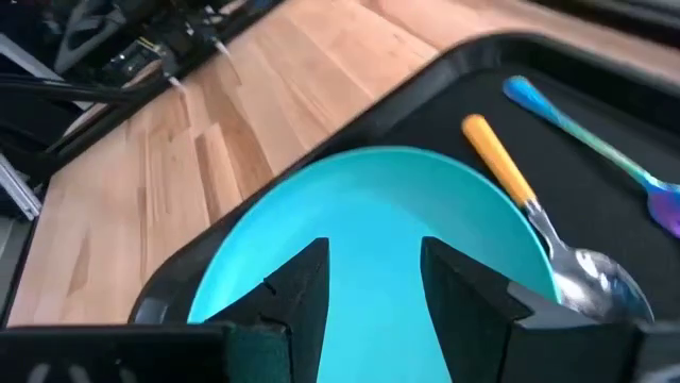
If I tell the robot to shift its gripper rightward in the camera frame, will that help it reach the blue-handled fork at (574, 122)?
yes
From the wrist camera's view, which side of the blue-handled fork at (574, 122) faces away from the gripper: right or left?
right
